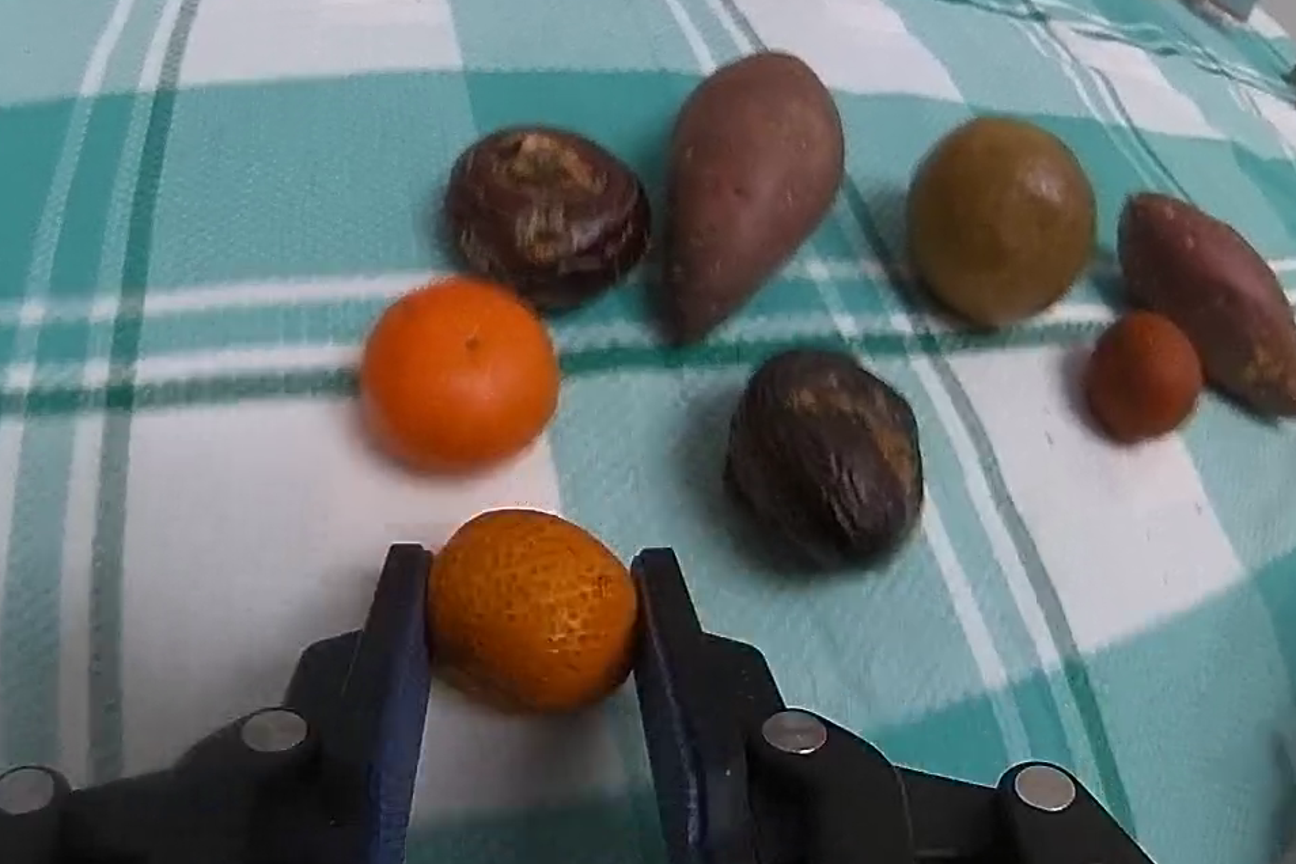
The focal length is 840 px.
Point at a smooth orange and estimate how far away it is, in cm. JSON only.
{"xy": [459, 372], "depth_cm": 13.2}
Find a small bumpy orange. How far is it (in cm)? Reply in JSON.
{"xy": [533, 612], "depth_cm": 10.2}
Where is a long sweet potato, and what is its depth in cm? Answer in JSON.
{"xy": [746, 192], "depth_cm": 16.0}
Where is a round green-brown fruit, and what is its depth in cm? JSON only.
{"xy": [1003, 218], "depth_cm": 16.0}
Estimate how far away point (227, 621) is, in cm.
12.5
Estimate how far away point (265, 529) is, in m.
0.135
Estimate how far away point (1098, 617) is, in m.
0.140
